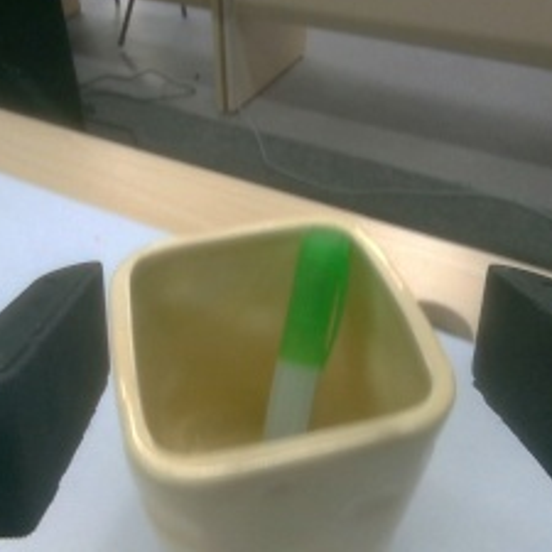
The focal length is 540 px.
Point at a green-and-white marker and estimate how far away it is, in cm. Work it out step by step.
Position in the image: (312, 332)
Endpoints: (282, 329), (335, 340)
Span in the image = √((335 - 282)² + (340 - 329)²) = 54 px
Actual span ≈ 1.7 cm
Distance from the camera = focal length · actual span / span in the image = 540 · 1.7 / 54 = 17.0 cm
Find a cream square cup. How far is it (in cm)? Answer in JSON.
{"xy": [283, 452], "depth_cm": 11.9}
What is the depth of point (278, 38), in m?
1.888
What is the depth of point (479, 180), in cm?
156.7
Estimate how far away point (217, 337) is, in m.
0.198
